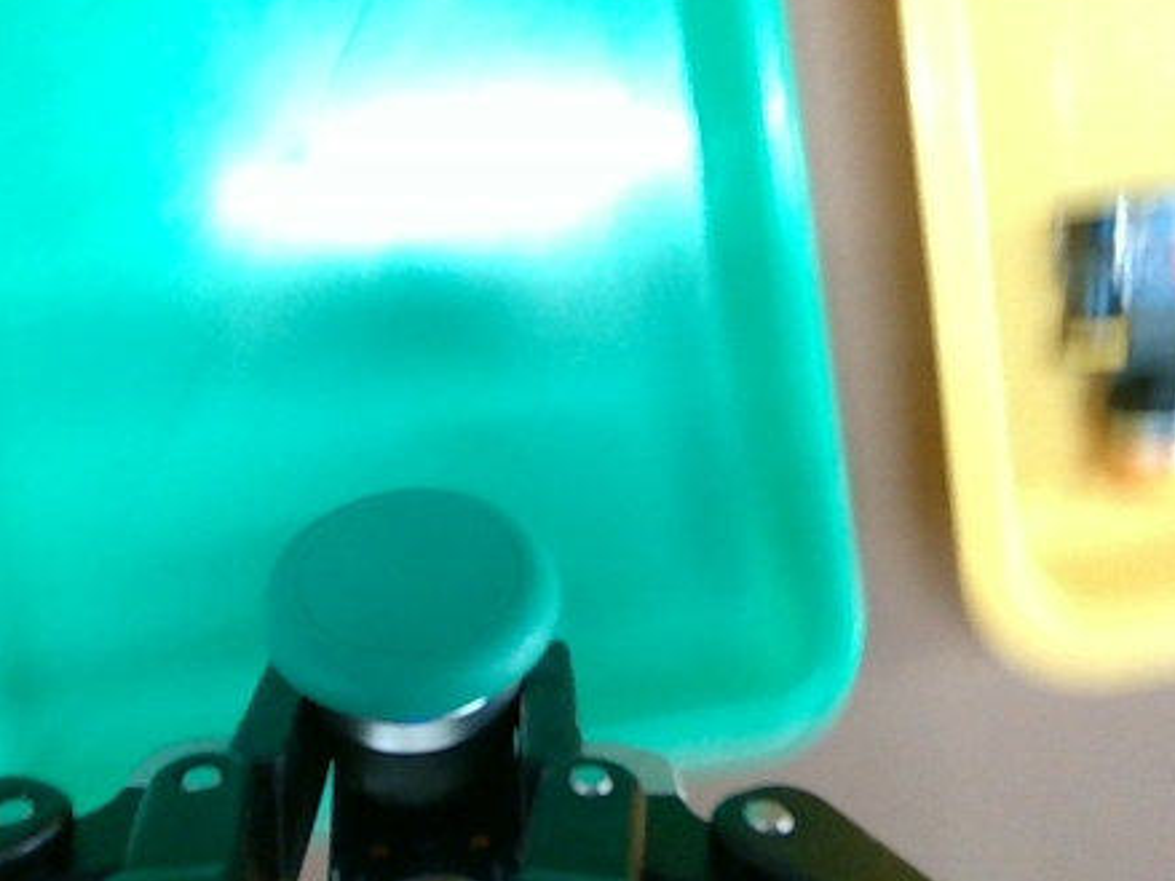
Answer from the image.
Input: Which sits closer to the camera, the green button or the green tray, in this frame? Format: JSON
Output: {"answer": "green button"}
Input: The green button — how wide is it in reality in m? Format: JSON
Output: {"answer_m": 0.038}
